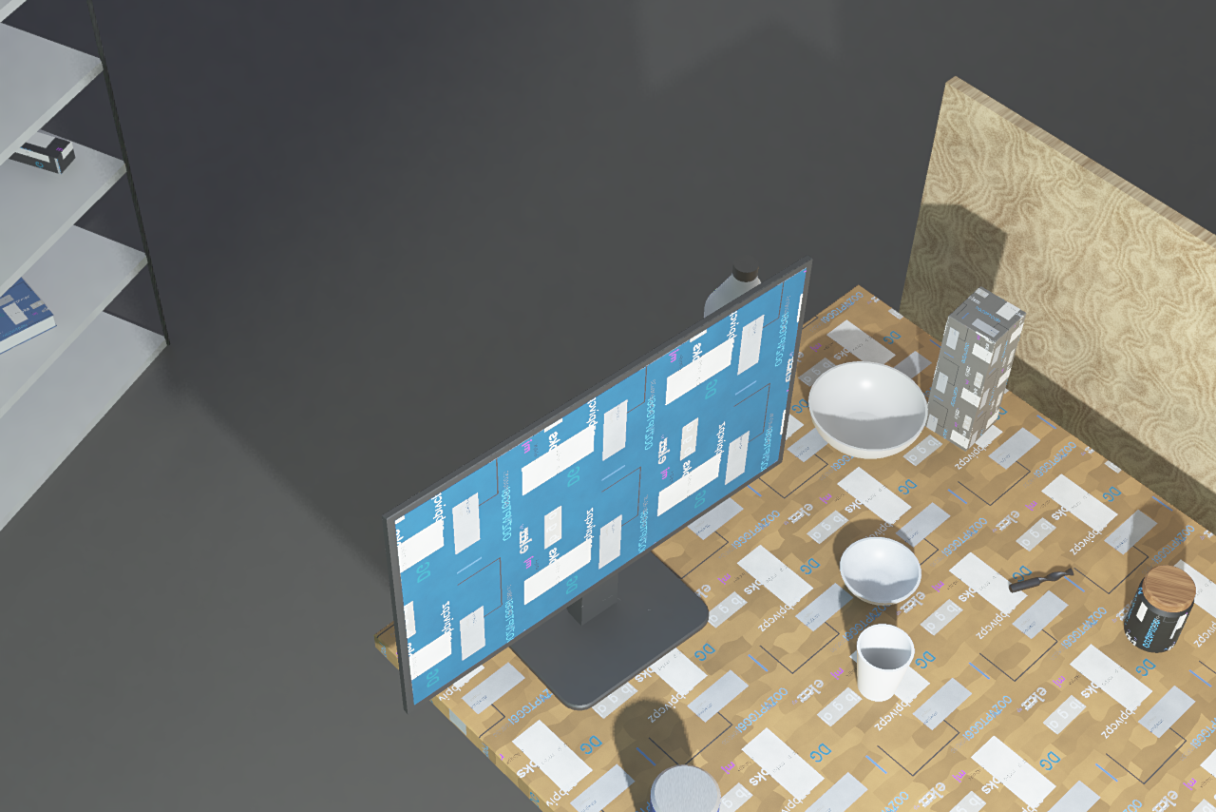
Prompt: So how far away from us is the jar at (1160, 609) in this picture?
Response: 2.13 meters

Prompt: Under 3 meters from the camera, the bowl at (867, 409)?
Response: yes

Prompt: closer one? the point at (1104, 19) / the box at (973, 367)
Response: the box at (973, 367)

Prompt: Estimate the camera's range to the point at (225, 253).
Response: 3.61 meters

Prompt: For the log: distance between the point at (936, 384) and the bowl at (867, 409)?
Response: 0.11 meters

